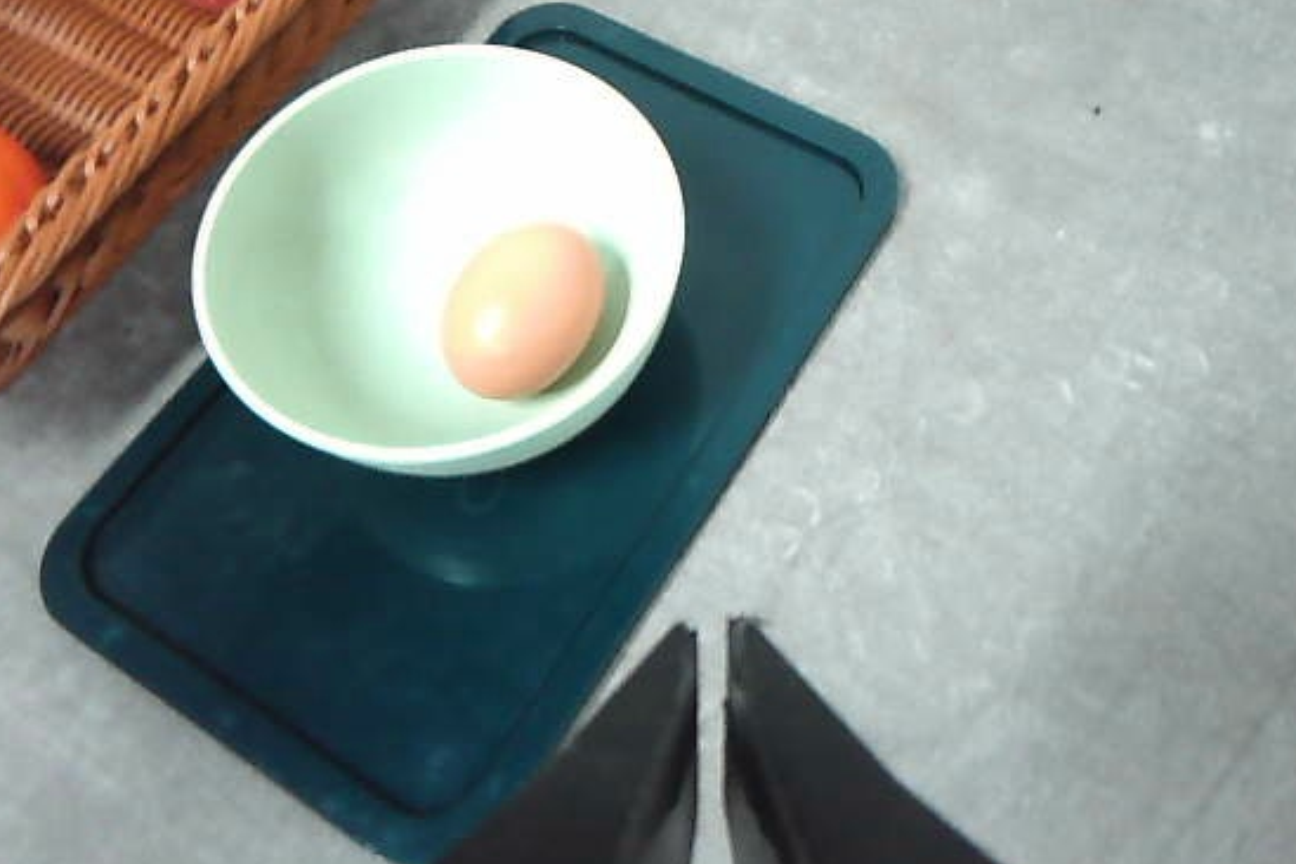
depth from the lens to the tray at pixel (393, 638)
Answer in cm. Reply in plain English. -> The z-distance from the camera to the tray at pixel (393, 638) is 30.7 cm.
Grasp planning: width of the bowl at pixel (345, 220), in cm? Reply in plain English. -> The true width of the bowl at pixel (345, 220) is 13.2 cm.
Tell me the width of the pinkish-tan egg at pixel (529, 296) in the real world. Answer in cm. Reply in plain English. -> The pinkish-tan egg at pixel (529, 296) is approximately 4.2 cm in width.
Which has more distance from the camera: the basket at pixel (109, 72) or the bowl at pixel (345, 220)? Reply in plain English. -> From the camera's viewpoint, the farther of the bowl at pixel (345, 220) and the basket at pixel (109, 72) is the basket.
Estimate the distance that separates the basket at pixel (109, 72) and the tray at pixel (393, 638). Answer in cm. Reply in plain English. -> Measured point to point, the basket at pixel (109, 72) and the tray at pixel (393, 638) are 24.2 cm apart.
